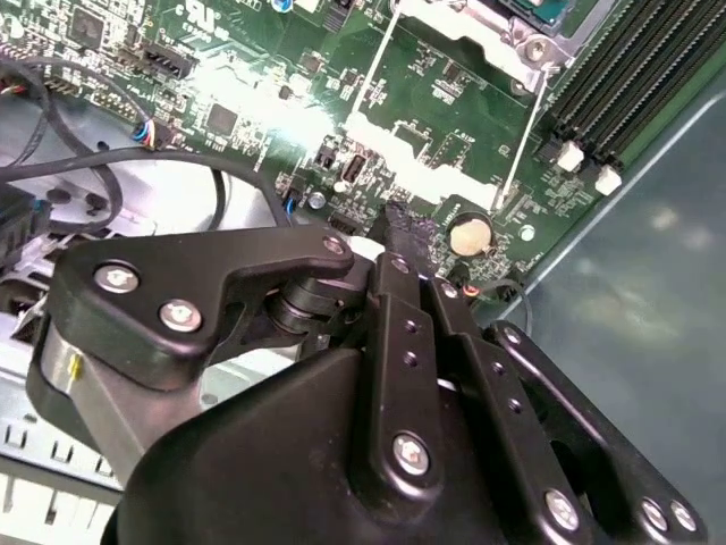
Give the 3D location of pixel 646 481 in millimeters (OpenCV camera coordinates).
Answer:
(56, 41, 87)

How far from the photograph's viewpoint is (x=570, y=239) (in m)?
0.211

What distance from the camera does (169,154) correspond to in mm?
191

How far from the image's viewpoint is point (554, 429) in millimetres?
103

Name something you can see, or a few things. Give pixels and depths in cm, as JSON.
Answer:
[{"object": "circuit board", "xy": [262, 107], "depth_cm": 18.8}]

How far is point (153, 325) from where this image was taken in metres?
0.067

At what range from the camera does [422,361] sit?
8.4 cm

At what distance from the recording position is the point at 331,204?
0.694 feet

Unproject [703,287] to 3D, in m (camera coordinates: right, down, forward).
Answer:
(0.110, 0.006, 0.143)

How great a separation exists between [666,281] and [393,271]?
10.6 cm

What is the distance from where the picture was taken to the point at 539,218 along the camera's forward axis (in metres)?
0.211

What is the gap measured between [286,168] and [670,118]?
0.162 metres

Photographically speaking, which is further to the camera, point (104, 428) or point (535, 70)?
point (535, 70)

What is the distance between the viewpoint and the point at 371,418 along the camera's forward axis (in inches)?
2.63

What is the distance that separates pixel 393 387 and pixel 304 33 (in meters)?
0.149

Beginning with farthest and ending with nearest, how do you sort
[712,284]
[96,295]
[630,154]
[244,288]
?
1. [630,154]
2. [712,284]
3. [244,288]
4. [96,295]

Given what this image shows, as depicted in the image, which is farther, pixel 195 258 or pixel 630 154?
pixel 630 154

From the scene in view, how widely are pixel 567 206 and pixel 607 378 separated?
0.082m
